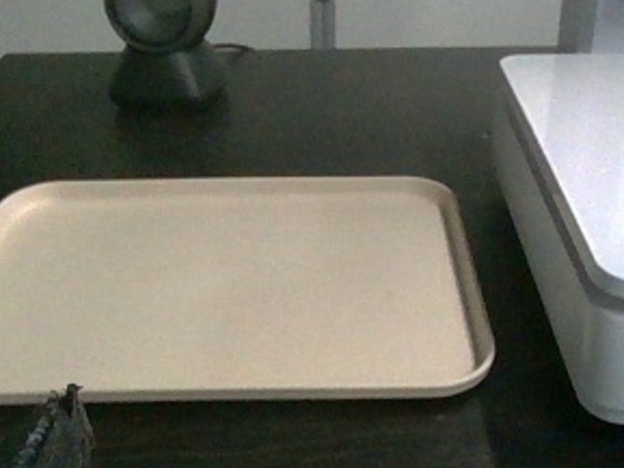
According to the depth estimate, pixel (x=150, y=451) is sixteen inches from the camera.
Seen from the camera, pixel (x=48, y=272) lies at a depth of twenty-one inches.
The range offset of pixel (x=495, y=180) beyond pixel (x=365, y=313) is five inches.
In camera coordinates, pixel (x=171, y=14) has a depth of twenty-nine inches.
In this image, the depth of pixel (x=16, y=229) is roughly twenty-three inches.
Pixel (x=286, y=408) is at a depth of sixteen inches.
